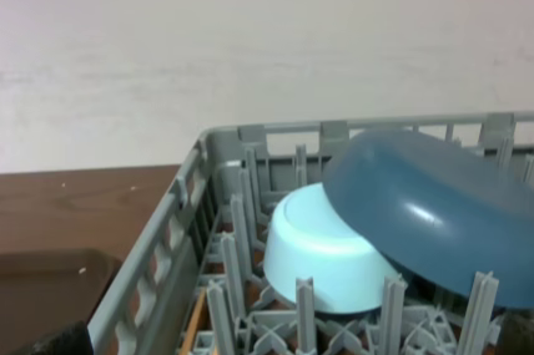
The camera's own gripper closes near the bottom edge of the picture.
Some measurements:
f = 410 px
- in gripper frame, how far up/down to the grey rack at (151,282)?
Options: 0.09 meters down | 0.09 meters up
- 0.09 meters down
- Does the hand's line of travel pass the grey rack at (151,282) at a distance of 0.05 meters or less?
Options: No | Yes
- No
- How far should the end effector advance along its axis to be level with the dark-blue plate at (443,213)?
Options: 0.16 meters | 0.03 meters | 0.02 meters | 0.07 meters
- 0.16 meters
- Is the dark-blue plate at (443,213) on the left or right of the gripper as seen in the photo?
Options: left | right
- right
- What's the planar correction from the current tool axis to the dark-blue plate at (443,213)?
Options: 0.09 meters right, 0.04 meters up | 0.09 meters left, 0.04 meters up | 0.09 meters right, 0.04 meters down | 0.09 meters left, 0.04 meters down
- 0.09 meters right, 0.04 meters down
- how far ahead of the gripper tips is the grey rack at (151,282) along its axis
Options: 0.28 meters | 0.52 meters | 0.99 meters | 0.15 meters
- 0.15 meters
